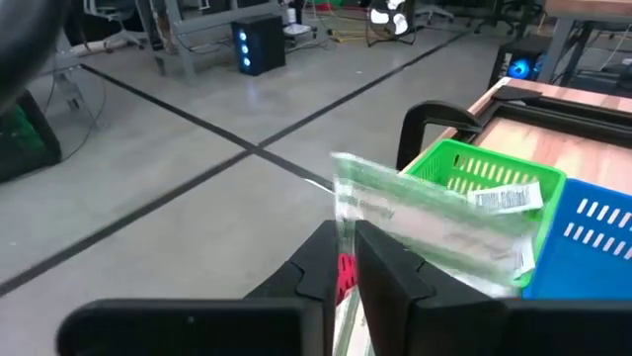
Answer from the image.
In which vertical direction within the image would the gripper move toward the blue bin near 585,262? down
right or left: to end up in the horizontal centre of the frame, which way does the blue bin near 585,262 move? left
is the blue bin near 585,262 down or up from the green bin near 457,164 in the frame down
Does the blue bin near 585,262 appear to the left or to the right of the green bin near 457,164 in the frame? right
Would advancing the gripper 0.055 metres along its pointing direction leave the fingertips short of the point level with the blue bin near 585,262? yes
